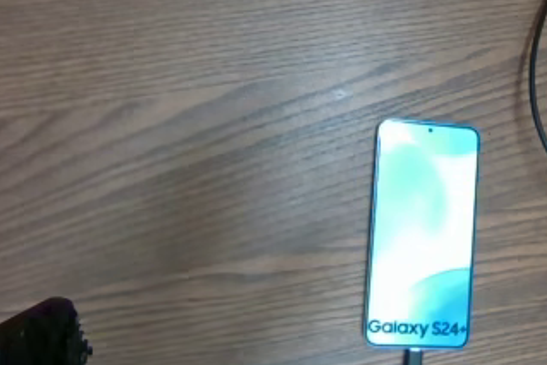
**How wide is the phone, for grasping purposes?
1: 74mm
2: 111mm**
1

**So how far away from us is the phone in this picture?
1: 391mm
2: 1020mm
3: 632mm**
1

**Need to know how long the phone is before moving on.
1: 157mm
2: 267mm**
1

